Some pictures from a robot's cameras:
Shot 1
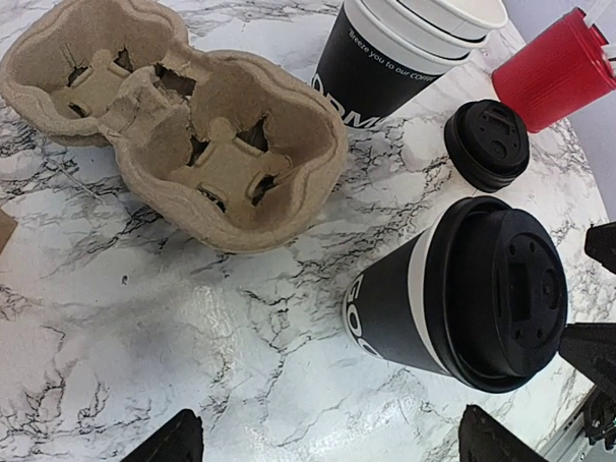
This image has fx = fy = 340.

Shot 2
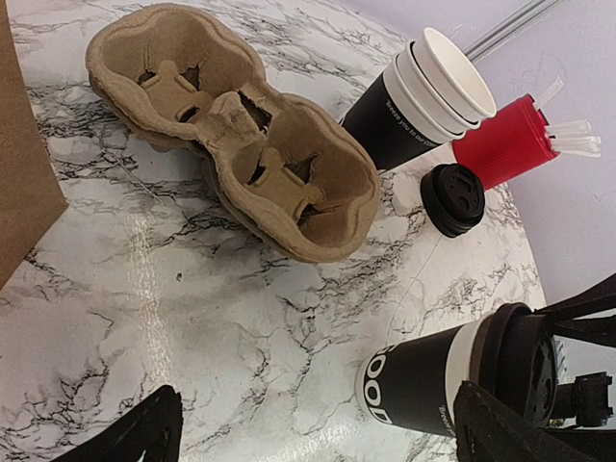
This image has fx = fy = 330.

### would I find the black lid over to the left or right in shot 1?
right

